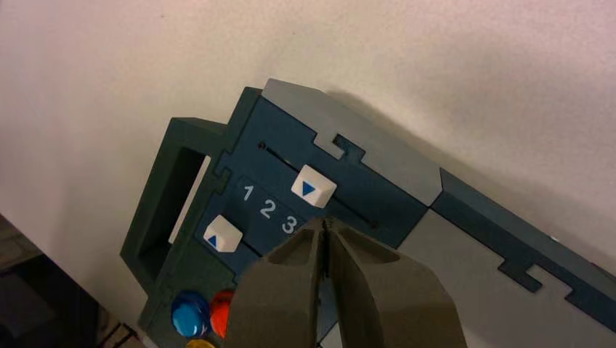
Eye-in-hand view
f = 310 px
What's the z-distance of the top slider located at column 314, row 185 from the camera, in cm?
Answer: 14.1cm.
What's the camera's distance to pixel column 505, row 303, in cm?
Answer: 13.2cm.
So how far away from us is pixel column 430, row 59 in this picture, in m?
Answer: 0.204m.
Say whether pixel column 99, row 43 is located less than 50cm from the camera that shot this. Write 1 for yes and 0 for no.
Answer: 1
